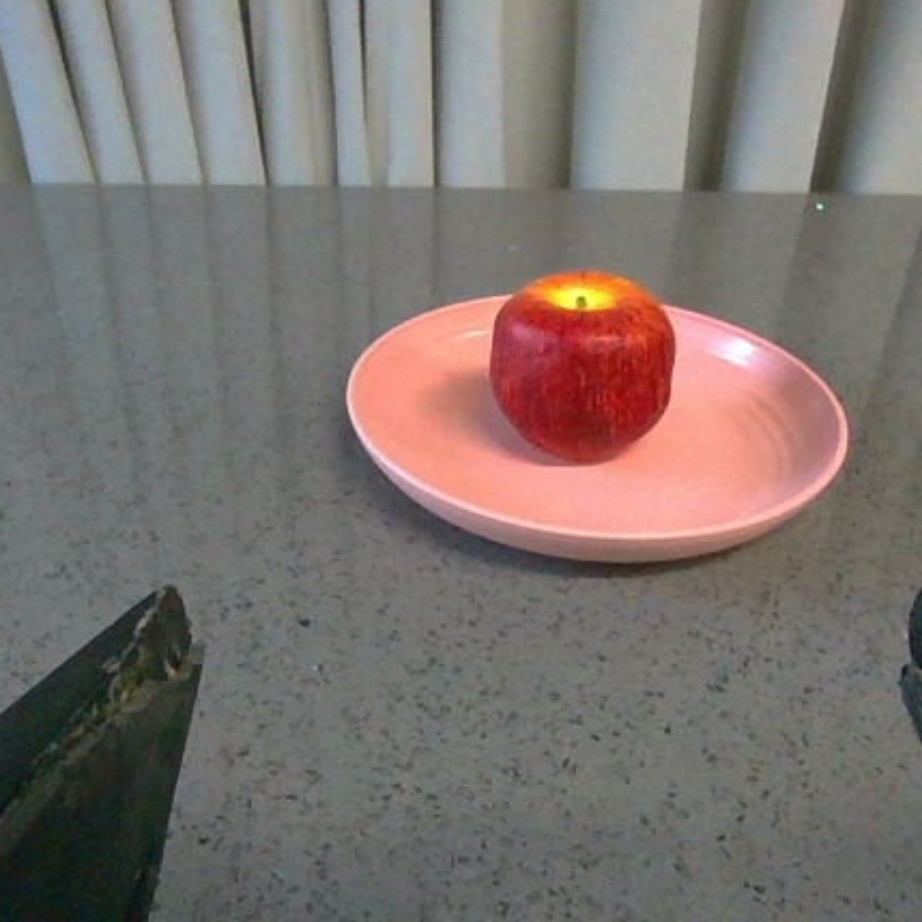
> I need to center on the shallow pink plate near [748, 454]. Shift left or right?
right
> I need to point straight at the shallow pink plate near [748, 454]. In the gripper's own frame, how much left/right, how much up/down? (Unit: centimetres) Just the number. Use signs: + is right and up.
(10.9, -11.6)
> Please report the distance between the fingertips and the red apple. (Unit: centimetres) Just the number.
20.9
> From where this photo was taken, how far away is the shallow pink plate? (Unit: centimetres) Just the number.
34.5
